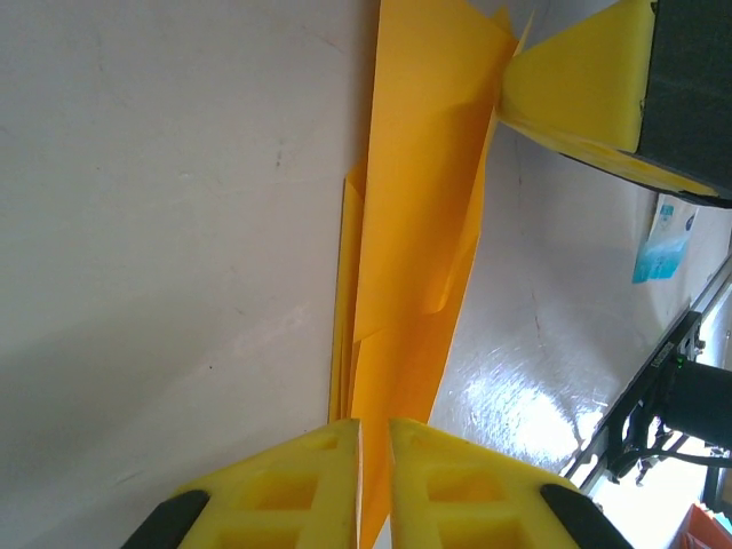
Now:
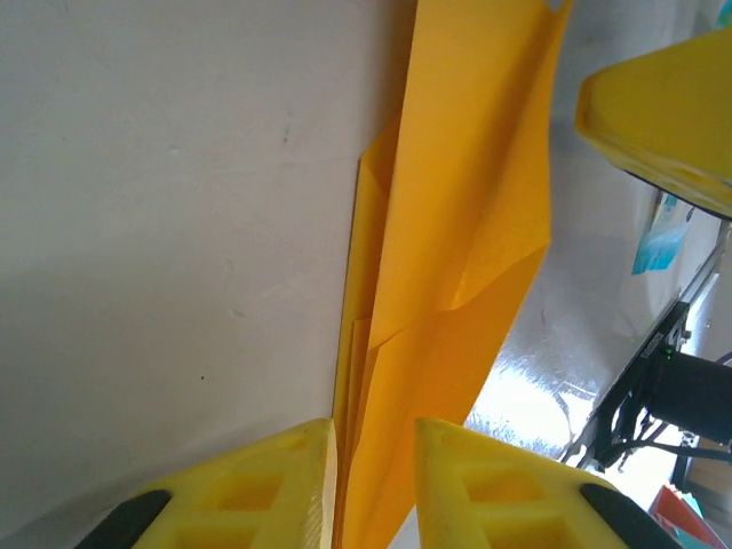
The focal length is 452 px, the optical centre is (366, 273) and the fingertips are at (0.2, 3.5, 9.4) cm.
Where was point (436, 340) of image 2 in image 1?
[426, 342]
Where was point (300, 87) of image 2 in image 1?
[289, 119]
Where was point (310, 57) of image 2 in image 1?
[298, 94]
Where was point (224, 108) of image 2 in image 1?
[225, 138]
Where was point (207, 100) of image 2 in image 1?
[211, 132]
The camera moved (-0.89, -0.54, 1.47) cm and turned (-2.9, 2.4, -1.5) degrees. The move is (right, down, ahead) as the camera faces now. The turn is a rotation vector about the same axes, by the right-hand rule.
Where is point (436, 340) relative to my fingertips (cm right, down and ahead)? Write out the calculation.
Match in image 1: (426, 342)
Lens distortion: small
With the camera's turn undone = (426, 342) rotated by (2.9, -2.4, 1.5) degrees = (405, 320)
Shift in x = 405 - 436 = -31 px
Pixels from centre = 405 - 366 = 39 px
Depth = (focal length · move right - pixels from centre · move ahead) / shift = (452 · (-0.89) - 39 · 1.47) / (-31) = (-402.28 - 57.33) / (-31) = -459.61 / (-31) = 14.8 cm
Right of the camera = (x - centre x) · depth / focal length = (436 - 366) · 14.8 / 452 = 2.3 cm
Down from the camera = (y - centre y) · depth / focal length = (340 - 273) · 14.8 / 452 = 2.2 cm
From the fingertips = (right, down, depth) - fingertips = (2.3, 2.2, 14.8) - (0.2, 3.5, 9.4) = (2.1, -1.3, 5.4) cm
Is that point where the fingertips would close? no
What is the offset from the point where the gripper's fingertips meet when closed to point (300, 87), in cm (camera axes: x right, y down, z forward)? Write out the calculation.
Match in image 1: (289, 119)
Lens distortion: small
With the camera's turn undone = (289, 119) rotated by (2.9, -2.4, 1.5) degrees = (272, 89)
Shift in x = 272 - 300 = -28 px
Pixels from centre = 272 - 366 = -94 px
Depth = (focal length · move right - pixels from centre · move ahead) / shift = (452 · (-0.89) - (-94) · 1.47) / (-28) = (-402.28 - (-138.18)) / (-28) = -264.1 / (-28) = 9.4 cm
Right of the camera = (x - centre x) · depth / focal length = (300 - 366) · 9.4 / 452 = -1.4 cm
Down from the camera = (y - centre y) · depth / focal length = (87 - 273) · 9.4 / 452 = -3.9 cm
From the fingertips = (right, down, depth) - fingertips = (-1.4, -3.9, 9.4) - (0.2, 3.5, 9.4) = (-1.6, -7.4, 0.0) cm
Is that point where the fingertips would close? no
